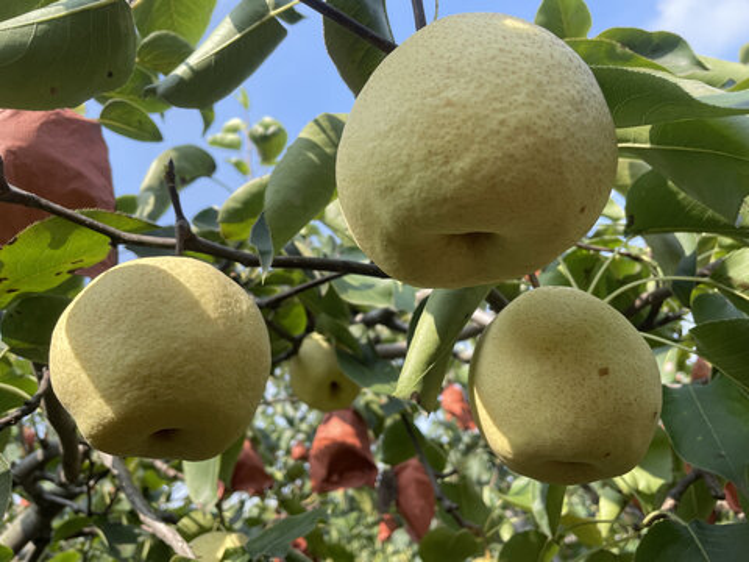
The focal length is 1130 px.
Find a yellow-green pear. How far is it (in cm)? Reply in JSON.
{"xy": [476, 153], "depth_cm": 37.4}
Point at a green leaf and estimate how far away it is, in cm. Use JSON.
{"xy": [303, 178], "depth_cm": 50.3}
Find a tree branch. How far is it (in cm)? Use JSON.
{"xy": [178, 209], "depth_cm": 49.3}
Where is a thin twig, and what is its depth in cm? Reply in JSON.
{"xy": [436, 484], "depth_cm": 85.6}
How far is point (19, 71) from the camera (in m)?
0.442
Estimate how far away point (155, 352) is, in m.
0.427
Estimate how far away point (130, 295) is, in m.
0.438
